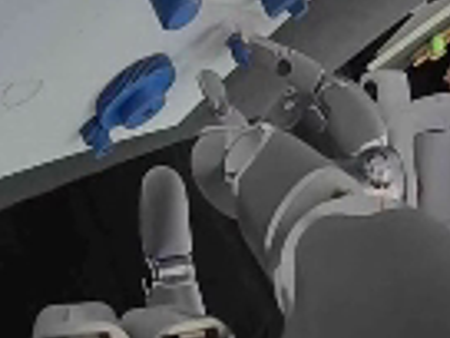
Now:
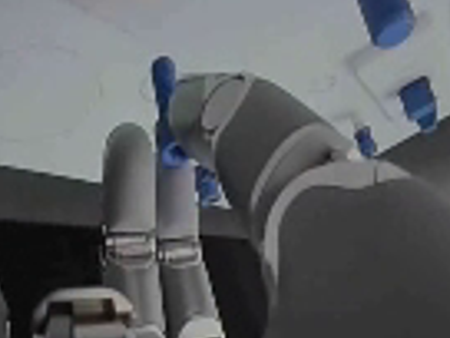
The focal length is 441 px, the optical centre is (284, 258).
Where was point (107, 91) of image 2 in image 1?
out of view
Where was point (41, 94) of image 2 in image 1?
out of view
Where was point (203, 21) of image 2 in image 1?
[28, 43]
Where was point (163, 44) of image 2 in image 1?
[2, 75]
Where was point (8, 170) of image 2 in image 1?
out of view
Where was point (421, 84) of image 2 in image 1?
out of view
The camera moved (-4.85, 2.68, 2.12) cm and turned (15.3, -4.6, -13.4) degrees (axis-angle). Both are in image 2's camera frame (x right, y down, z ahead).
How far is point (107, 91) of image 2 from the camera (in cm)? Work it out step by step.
In image 1: out of view, so can't triangulate
Depth ≈ 19.6 cm
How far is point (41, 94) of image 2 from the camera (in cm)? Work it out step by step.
In image 1: out of view, so can't triangulate
Depth ≈ 17.8 cm
